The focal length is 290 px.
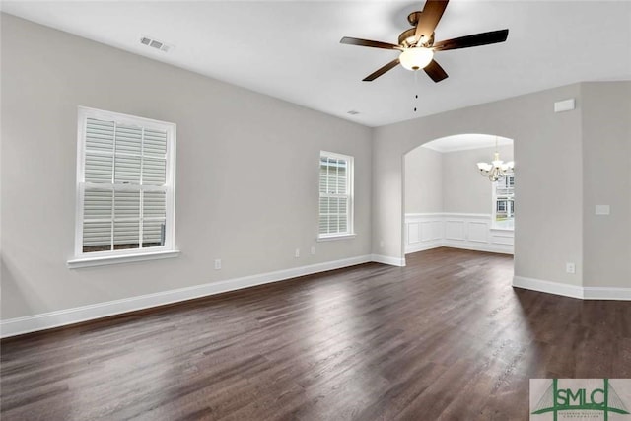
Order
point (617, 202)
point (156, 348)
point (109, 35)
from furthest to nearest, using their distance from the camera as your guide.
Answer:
point (617, 202) → point (109, 35) → point (156, 348)

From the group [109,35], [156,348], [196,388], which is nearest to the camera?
[196,388]

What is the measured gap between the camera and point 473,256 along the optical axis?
7.07 meters

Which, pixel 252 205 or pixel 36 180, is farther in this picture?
pixel 252 205

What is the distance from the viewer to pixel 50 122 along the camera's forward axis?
2840mm

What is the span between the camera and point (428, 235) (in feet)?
27.5

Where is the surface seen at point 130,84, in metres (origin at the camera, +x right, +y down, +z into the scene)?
(-2.09, -1.42, 3.30)

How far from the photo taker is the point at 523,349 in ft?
8.11

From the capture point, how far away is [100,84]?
311cm

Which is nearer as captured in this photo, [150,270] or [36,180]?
[36,180]

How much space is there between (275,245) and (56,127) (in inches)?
117

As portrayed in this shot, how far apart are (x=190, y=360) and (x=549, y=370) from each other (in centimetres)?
270

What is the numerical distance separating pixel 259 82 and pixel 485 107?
3.62m

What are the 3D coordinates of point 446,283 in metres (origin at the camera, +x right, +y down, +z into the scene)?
(2.07, 1.16, 4.63)

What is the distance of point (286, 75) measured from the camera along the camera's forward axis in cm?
383

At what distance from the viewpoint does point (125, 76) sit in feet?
10.7

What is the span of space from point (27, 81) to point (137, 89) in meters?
0.92

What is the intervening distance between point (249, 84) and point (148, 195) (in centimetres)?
204

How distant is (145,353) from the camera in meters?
2.38

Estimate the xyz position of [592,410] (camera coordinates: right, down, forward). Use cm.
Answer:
(165, 119, 174)

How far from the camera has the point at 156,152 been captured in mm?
3549

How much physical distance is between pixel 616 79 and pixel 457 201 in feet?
16.4
